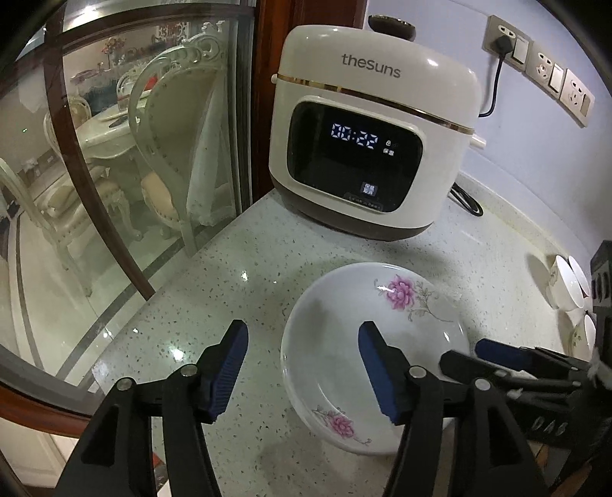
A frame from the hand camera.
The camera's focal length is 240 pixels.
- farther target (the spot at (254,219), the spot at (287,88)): spot at (254,219)
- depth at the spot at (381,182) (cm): 17
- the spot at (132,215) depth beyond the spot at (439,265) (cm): 45
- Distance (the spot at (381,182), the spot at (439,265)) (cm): 15
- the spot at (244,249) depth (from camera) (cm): 23
